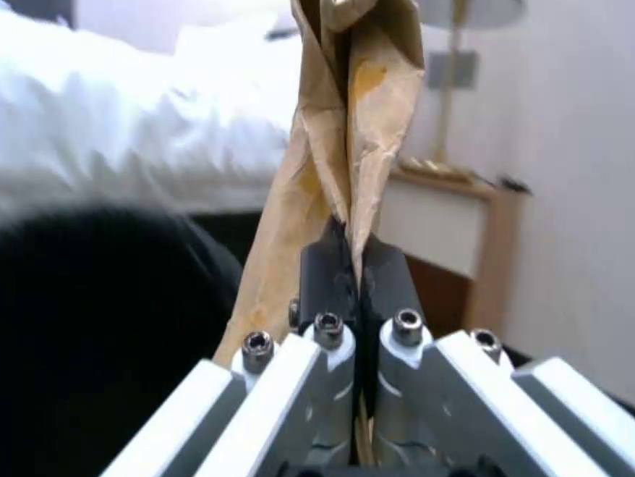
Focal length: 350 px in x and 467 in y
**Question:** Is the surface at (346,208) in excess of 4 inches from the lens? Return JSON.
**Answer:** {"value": true}

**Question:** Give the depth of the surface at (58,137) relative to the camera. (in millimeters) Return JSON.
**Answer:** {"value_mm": 526}

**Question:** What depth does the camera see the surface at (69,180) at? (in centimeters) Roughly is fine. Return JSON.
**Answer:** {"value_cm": 55}

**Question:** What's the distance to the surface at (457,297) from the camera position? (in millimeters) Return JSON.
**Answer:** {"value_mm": 1034}

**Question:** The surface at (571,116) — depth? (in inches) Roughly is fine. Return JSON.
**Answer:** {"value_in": 41}

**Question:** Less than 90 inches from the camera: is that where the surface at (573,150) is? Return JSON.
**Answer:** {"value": true}

